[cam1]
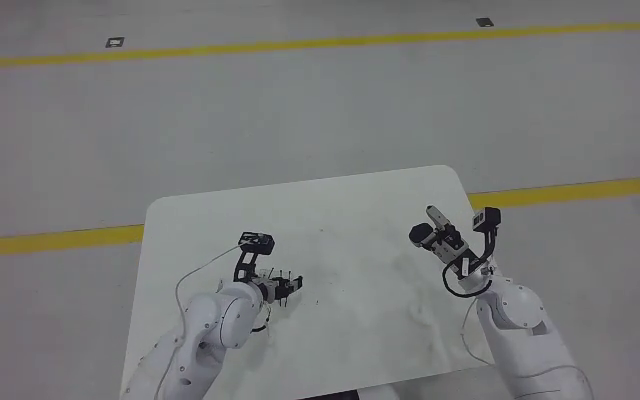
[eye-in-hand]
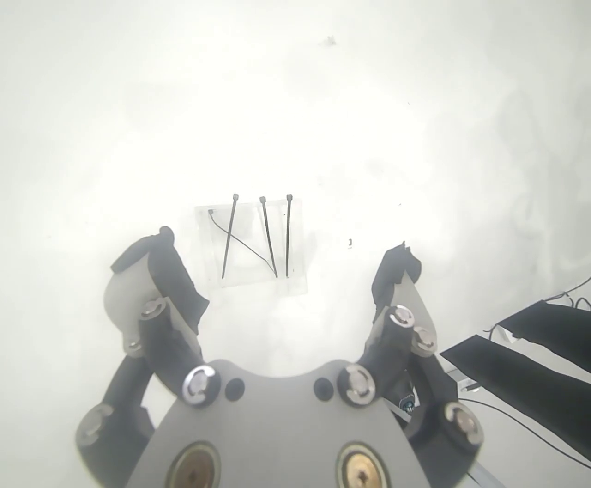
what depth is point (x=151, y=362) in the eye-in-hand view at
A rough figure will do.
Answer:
Approx. 7 cm
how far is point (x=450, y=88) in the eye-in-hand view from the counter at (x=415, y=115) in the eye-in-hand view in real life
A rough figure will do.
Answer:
Approx. 5 cm
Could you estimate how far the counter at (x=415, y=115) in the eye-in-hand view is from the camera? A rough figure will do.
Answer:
Approx. 24 cm
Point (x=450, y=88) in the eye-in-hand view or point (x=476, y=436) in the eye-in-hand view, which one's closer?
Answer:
Point (x=476, y=436) in the eye-in-hand view
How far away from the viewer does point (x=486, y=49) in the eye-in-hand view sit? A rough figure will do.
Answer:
Approx. 24 cm
